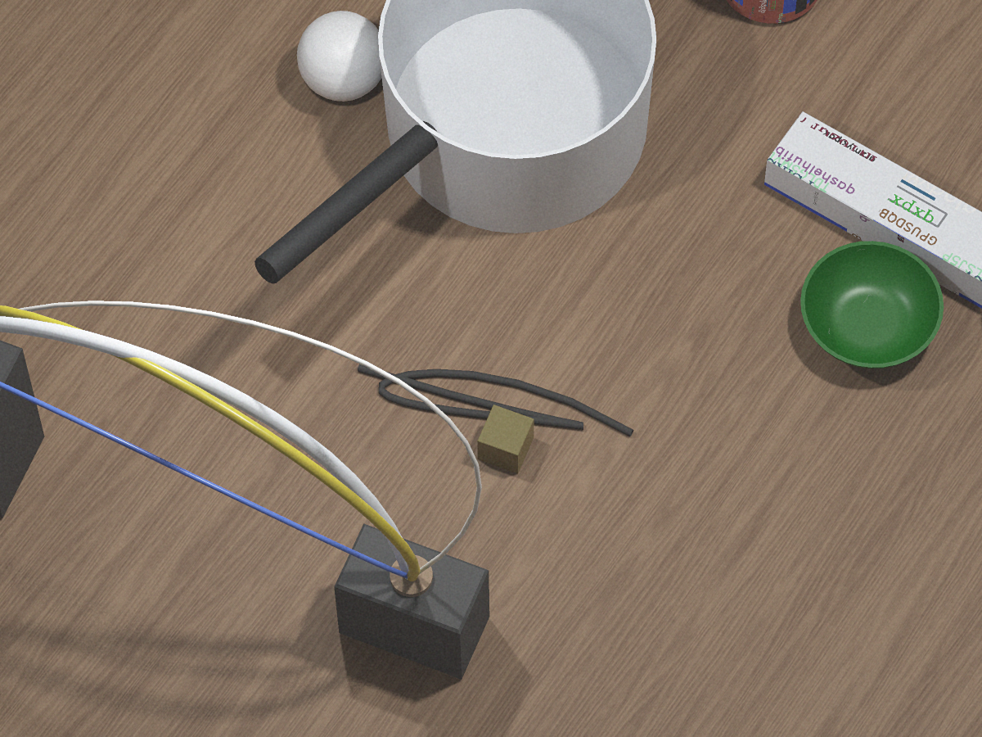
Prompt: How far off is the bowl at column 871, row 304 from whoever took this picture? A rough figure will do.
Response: 2.8 m.

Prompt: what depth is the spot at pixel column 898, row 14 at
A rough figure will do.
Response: 2.9 m.

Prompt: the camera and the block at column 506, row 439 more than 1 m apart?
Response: Yes.

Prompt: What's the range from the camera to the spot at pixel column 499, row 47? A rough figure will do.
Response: 2.9 m.

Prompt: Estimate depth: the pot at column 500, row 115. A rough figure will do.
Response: 2.9 m.

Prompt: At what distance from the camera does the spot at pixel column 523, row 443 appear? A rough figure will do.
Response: 2.8 m.

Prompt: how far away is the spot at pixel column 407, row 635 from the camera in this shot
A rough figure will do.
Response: 2.7 m.

